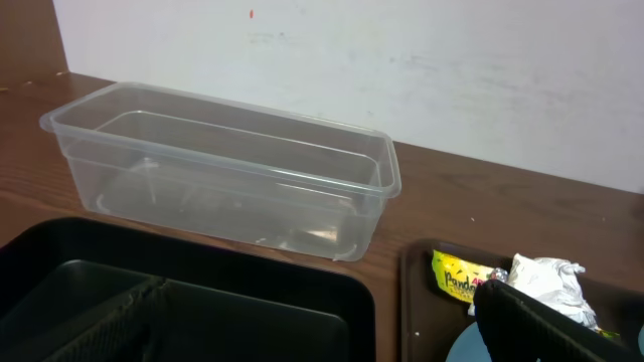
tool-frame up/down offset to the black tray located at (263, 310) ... 14.0 centimeters down
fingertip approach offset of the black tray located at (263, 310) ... 12.3 centimeters
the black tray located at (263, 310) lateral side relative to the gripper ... left
